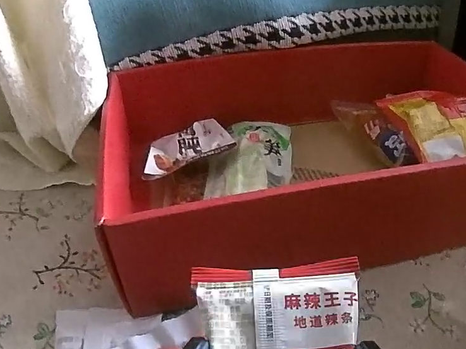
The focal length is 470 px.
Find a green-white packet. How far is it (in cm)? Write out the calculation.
Location: (259, 163)
Edges: (211, 160), (291, 157)
Apparent size = √((291 − 211)² + (160 − 157)²) = 80 px
Actual size ≈ 5.7 cm
Depth = focal length × actual size / apparent size = 470 × 5.7 / 80 = 33.5 cm
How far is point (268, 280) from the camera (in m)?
0.162
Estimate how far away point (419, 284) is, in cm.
26.8
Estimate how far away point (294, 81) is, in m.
0.370
